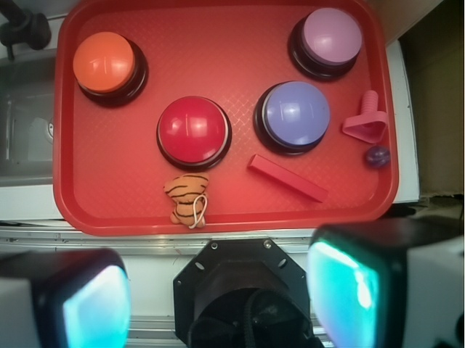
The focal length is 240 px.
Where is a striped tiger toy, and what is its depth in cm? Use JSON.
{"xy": [188, 198], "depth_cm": 25.3}
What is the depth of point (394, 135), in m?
0.280
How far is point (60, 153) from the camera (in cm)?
27.5
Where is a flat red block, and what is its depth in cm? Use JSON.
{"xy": [287, 177], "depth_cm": 26.4}
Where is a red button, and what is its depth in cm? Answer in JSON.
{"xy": [194, 131], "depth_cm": 25.2}
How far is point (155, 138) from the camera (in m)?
0.290
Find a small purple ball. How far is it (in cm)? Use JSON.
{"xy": [377, 155], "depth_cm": 27.8}
